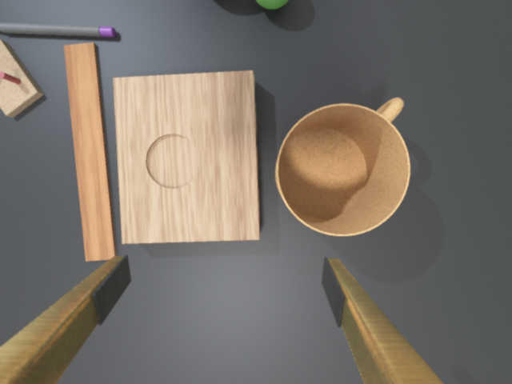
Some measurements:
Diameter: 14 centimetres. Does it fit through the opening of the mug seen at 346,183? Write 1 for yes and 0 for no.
0
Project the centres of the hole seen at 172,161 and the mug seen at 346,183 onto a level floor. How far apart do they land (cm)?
15 centimetres
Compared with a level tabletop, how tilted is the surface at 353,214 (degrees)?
89°
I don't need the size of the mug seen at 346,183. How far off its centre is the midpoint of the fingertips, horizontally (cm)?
8 centimetres
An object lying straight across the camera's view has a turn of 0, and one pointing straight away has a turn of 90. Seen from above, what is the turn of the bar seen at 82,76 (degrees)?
85°
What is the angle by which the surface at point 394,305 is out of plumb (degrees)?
90°
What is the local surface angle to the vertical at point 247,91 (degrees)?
90°
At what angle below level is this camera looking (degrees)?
87°
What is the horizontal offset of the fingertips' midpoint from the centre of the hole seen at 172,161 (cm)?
9 centimetres
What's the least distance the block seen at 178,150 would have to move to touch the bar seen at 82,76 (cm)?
2 centimetres
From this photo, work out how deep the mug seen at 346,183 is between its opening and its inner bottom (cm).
8 centimetres
